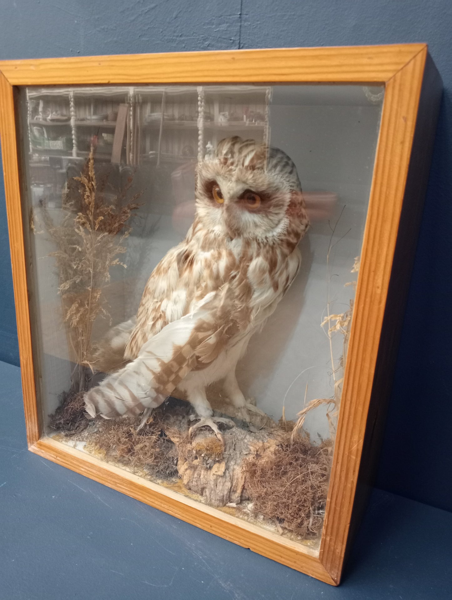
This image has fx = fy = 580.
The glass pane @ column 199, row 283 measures 32.5 cm across.
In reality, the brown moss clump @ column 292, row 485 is 9.0 cm wide.
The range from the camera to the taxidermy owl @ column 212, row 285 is 56.7 cm.
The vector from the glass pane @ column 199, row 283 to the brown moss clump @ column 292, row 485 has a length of 21.4 cm.
